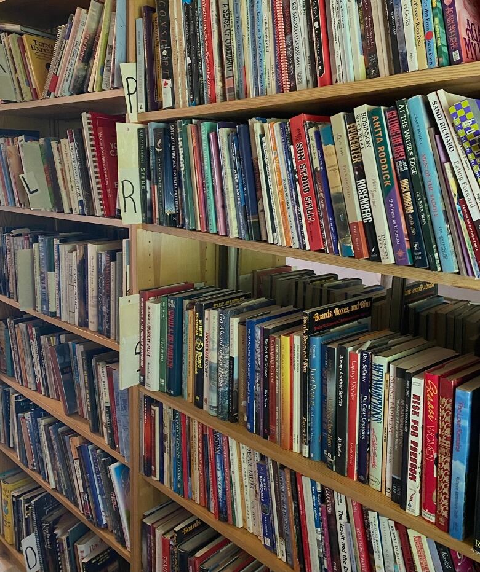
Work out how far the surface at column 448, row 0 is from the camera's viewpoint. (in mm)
1084 mm

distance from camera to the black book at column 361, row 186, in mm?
1198 mm

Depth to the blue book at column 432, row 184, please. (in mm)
1115 mm

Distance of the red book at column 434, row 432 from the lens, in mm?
1163 mm

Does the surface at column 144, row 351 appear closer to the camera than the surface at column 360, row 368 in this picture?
No

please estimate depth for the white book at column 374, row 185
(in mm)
1176 mm

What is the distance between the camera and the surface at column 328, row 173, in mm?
1242 mm

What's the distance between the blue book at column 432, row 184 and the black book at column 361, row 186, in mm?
122 mm

